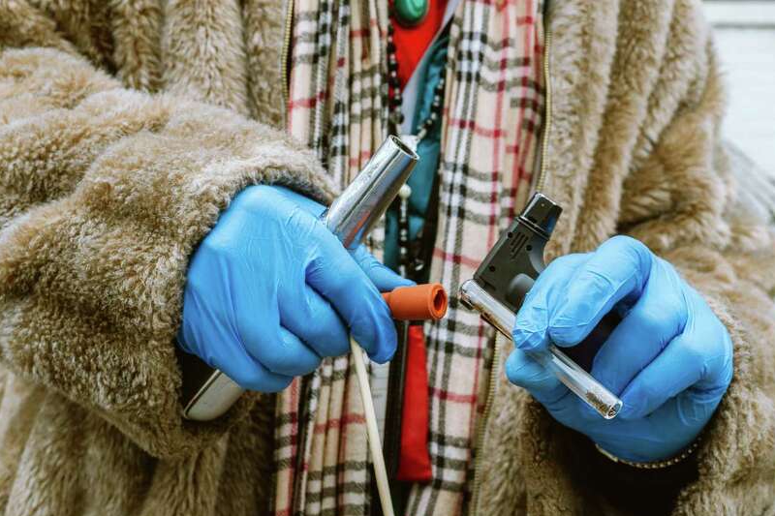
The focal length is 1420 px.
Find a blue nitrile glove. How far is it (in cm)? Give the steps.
Position in the image: (282, 292)
Edge pixels: (186, 279), (387, 307)
Size in the image = sqrt((387 - 186)**2 + (307 - 279)**2) = 203 px
Actual size ~ 10.4 cm
Depth = focal length * actual size / size in the image = 1420 * 10.4 / 203 = 72.7 cm
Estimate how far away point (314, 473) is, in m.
0.86
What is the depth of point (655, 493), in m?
0.83
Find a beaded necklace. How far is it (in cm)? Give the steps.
Position in the image: (413, 141)
Edge pixels: (389, 23), (413, 279)
Size in the image = sqrt((413 - 389)**2 + (279 - 23)**2) = 257 px
Actual size ~ 16.4 cm
Depth = focal length * actual size / size in the image = 1420 * 16.4 / 257 = 90.6 cm
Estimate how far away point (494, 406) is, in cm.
86.8
